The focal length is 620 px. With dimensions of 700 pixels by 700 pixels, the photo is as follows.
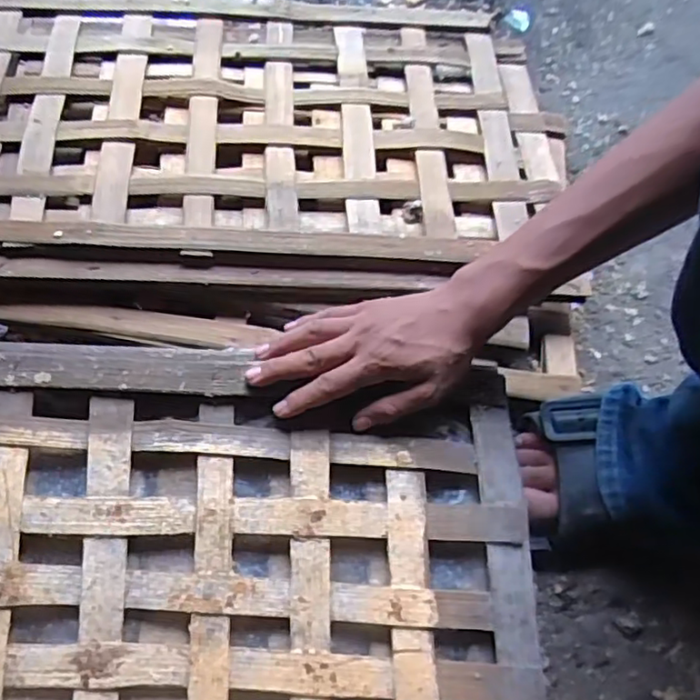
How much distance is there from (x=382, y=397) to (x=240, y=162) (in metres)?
0.274

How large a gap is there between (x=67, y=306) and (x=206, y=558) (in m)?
0.252

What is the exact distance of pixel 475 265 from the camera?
0.475m

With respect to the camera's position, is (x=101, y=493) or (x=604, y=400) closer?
(x=101, y=493)

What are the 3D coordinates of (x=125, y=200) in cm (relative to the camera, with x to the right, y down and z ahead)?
(-20.4, -13.4, 54.2)

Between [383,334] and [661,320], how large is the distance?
334mm

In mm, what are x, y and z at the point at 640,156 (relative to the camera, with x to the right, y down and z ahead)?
(177, -118, 435)

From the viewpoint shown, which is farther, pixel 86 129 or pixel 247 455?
pixel 86 129

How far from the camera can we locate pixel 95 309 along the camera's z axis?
1.682ft

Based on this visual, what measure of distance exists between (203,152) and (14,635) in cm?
44.0

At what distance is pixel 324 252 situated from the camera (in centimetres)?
54.1

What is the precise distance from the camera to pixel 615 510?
49.6 centimetres

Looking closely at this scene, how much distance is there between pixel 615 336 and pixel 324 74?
0.390 meters

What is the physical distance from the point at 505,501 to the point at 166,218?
1.207 feet

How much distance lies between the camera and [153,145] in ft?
1.889

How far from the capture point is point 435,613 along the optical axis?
0.436 metres

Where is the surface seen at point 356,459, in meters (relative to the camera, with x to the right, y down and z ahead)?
(0.003, 0.084, 0.468)

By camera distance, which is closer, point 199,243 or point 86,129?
point 199,243

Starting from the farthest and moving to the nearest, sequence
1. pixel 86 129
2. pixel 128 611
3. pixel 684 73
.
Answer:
1. pixel 684 73
2. pixel 86 129
3. pixel 128 611

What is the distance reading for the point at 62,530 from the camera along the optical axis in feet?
1.315

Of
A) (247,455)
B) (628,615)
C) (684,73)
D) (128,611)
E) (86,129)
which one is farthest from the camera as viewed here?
(684,73)

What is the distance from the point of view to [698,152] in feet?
1.369

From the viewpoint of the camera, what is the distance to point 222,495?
1.429 ft
